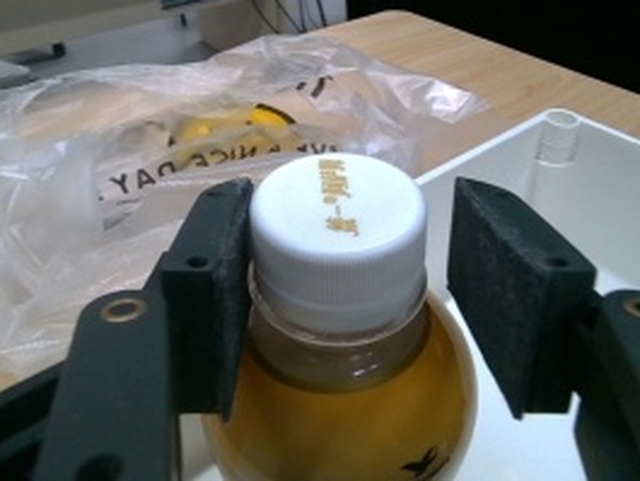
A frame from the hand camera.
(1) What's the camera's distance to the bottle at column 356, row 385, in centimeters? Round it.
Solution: 9 centimeters.
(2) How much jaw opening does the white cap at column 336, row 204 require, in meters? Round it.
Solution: Something like 0.03 meters.
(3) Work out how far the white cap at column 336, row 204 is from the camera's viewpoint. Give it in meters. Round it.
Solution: About 0.09 meters from the camera.
